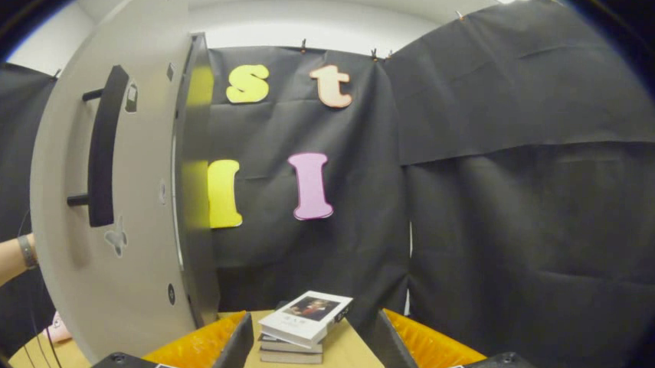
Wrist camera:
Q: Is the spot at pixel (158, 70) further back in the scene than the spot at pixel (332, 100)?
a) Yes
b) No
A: b) No
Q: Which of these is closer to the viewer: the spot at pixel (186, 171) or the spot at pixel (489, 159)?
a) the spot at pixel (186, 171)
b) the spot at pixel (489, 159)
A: a) the spot at pixel (186, 171)
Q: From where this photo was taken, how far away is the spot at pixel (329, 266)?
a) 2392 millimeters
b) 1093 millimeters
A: b) 1093 millimeters
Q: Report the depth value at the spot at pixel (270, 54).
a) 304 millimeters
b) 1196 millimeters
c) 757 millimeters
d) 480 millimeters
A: b) 1196 millimeters
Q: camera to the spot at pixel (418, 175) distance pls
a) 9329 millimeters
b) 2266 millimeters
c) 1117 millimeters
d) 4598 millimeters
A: c) 1117 millimeters
